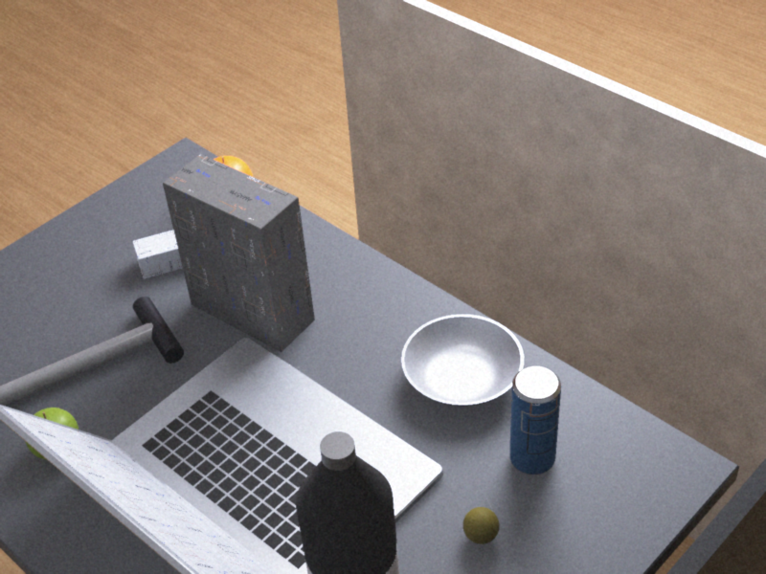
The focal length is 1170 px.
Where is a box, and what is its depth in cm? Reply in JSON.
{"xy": [241, 250], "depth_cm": 140.9}
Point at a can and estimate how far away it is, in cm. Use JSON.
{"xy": [534, 419], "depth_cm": 126.9}
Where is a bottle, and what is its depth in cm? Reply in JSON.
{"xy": [347, 514], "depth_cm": 101.1}
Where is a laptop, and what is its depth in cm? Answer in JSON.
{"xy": [225, 463], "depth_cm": 136.2}
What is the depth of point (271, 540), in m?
1.28
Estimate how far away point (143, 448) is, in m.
1.39
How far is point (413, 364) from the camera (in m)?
1.45
